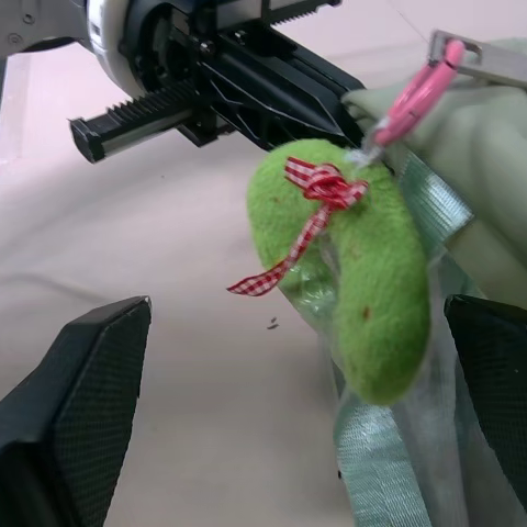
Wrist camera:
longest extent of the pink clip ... 26 millimetres.
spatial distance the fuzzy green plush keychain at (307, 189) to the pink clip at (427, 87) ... 31 millimetres.
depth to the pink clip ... 85 millimetres.
